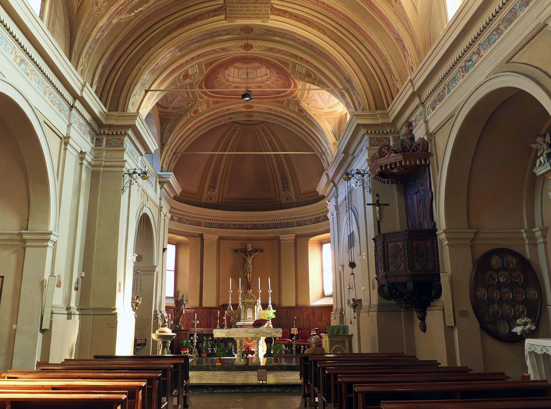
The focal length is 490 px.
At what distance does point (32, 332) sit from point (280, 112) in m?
11.9

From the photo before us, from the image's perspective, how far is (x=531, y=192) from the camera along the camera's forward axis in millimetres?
8293

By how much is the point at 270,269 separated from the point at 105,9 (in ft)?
43.2

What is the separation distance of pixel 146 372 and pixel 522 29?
20.0ft

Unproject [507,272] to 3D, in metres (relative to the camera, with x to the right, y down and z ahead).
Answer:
(3.78, 1.10, 8.15)

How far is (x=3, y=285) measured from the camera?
7.85m

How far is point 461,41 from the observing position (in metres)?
7.74

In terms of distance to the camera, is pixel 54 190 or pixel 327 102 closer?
pixel 54 190

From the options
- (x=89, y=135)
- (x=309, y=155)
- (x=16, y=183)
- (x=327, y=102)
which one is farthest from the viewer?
(x=309, y=155)

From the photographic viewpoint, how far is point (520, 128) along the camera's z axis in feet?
25.6

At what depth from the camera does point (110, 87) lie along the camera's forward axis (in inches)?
434

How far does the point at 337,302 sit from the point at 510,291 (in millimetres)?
7623

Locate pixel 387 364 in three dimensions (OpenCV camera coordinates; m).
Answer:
(1.46, 2.08, 6.42)

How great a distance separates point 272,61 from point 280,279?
365 inches

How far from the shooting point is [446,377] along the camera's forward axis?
502cm

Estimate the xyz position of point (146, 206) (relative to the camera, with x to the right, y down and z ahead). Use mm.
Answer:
(-3557, 61, 13218)

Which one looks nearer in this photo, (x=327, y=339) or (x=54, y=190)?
(x=54, y=190)

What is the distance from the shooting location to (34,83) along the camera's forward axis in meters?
7.74

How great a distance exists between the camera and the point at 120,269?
34.1 feet

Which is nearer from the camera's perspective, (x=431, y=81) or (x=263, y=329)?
(x=431, y=81)

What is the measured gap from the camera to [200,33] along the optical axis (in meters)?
11.8

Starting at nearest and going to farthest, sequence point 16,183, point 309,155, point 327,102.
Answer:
point 16,183
point 327,102
point 309,155

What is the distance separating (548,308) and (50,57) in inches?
356
